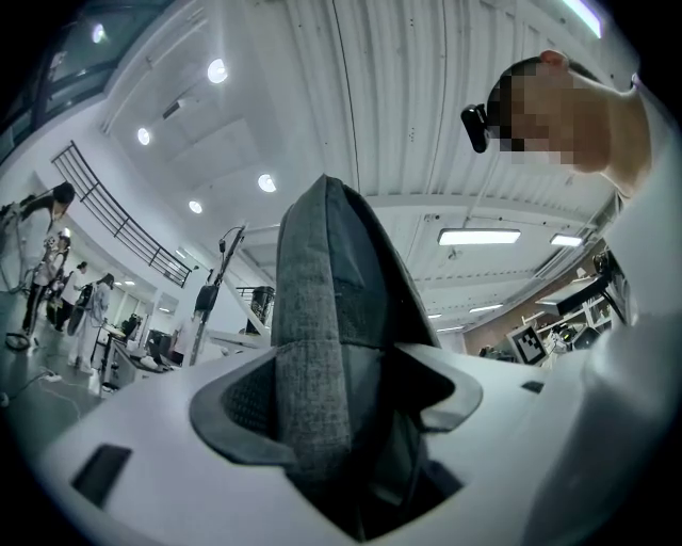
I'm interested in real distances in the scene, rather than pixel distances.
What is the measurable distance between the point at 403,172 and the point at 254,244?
1431 millimetres

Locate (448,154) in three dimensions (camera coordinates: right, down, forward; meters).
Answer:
(0.967, -1.070, 1.098)

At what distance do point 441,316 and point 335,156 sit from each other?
16.422 ft

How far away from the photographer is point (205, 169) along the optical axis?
1.275 m

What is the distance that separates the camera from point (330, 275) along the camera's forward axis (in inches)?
3.95

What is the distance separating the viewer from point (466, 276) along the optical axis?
2.973 meters

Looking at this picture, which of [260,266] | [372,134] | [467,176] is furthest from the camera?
[467,176]

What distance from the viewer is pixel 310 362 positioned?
0.255 feet

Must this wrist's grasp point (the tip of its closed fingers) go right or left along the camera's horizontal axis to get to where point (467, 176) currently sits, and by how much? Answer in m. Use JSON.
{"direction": "right", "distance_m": 1.272}

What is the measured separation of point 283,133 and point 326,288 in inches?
60.46

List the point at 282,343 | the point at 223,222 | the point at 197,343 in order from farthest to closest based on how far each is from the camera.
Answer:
the point at 223,222 > the point at 197,343 > the point at 282,343

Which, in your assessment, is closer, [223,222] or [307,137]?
[307,137]

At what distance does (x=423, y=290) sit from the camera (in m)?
3.227

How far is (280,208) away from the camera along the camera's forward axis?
177.0cm

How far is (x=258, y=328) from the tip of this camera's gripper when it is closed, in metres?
0.422

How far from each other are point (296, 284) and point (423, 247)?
252.8cm

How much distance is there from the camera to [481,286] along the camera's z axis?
310.6 centimetres

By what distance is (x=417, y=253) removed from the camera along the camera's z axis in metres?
2.372

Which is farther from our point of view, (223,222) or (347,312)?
(223,222)

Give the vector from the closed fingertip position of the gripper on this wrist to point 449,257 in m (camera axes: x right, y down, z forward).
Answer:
(1.389, -0.245, 1.736)

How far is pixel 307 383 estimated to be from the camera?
0.073 metres

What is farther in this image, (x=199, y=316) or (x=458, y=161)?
(x=458, y=161)

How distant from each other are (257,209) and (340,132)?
1330 mm

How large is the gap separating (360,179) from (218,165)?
1.502 m

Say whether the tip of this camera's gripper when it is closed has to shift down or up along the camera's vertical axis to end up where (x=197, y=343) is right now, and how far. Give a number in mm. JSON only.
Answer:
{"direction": "down", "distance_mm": 196}

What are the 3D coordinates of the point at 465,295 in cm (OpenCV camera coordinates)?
(320.0, 60.9, 352.7)

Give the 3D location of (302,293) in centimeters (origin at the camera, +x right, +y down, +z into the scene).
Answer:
(-2.3, 1.3, 9.4)
